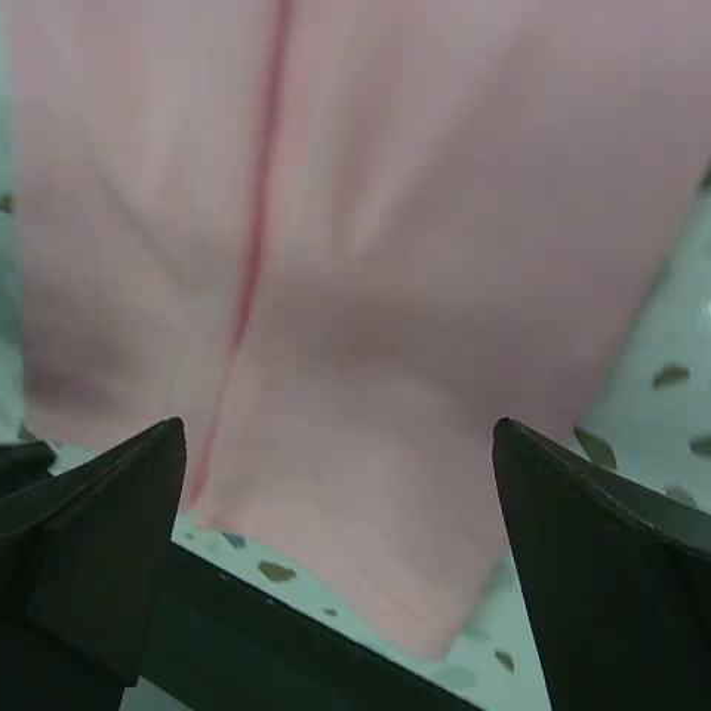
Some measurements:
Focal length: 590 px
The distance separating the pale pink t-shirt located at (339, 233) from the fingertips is 6.9 cm.
